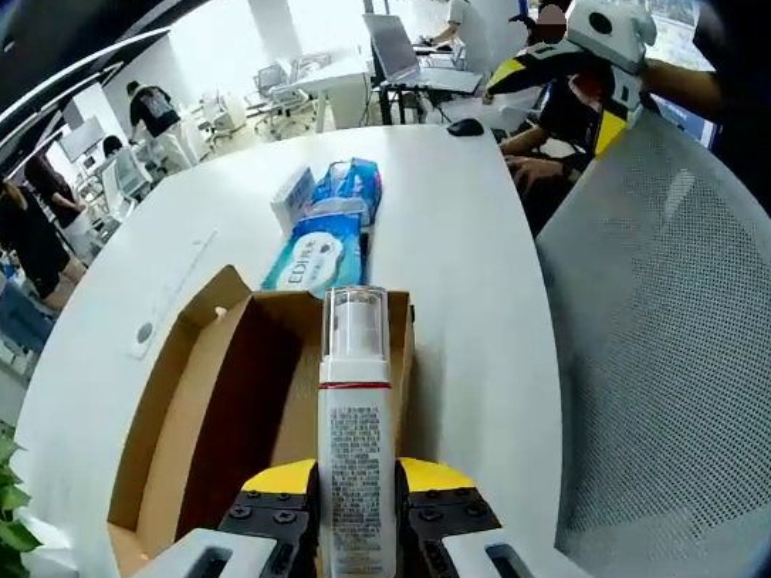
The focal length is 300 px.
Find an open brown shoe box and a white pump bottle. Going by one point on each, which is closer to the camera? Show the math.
Open brown shoe box: at (215, 416), depth ≈ 22.5 cm
White pump bottle: at (357, 431), depth ≈ 10.1 cm
Comparison: 10.1 < 22.5
Closer to the camera: white pump bottle
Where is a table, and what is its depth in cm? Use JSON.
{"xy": [474, 262], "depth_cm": 36.3}
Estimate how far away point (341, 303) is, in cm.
12.0
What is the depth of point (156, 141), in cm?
236.5
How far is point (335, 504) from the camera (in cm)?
9.2
